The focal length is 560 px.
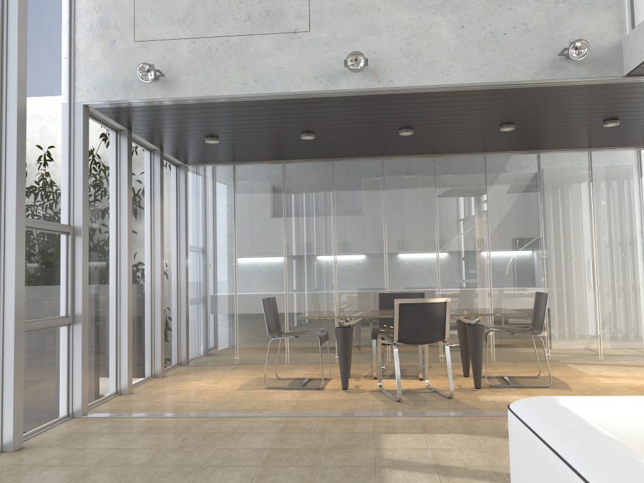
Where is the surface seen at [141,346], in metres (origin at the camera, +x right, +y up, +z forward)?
(-2.02, -1.17, 6.24)

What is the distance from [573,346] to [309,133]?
427 cm

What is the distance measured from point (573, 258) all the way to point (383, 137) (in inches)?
117

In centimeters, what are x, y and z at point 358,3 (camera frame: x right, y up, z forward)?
(31, 201, 472)

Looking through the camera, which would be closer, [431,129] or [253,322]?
[431,129]

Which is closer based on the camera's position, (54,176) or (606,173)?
(54,176)

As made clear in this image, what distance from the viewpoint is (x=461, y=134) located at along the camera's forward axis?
628 cm

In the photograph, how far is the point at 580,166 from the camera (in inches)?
283

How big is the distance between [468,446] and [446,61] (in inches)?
118

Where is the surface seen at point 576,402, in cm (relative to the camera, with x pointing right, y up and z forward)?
(83, -53, 183)

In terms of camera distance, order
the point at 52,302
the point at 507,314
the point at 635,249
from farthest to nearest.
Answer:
the point at 635,249
the point at 507,314
the point at 52,302

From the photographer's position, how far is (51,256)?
4.51 metres

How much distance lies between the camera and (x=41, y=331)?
14.3ft

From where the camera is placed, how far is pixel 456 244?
7236mm

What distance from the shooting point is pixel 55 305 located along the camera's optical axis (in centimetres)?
454

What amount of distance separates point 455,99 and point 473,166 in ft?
8.09

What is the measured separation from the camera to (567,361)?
6.99 metres

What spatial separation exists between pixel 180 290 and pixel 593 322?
5.36 m

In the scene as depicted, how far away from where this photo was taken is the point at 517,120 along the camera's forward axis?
5745mm

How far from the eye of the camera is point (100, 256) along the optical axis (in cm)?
535

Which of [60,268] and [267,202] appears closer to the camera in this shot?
[60,268]

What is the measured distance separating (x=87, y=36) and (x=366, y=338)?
15.4 feet

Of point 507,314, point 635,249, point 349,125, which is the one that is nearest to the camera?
point 507,314
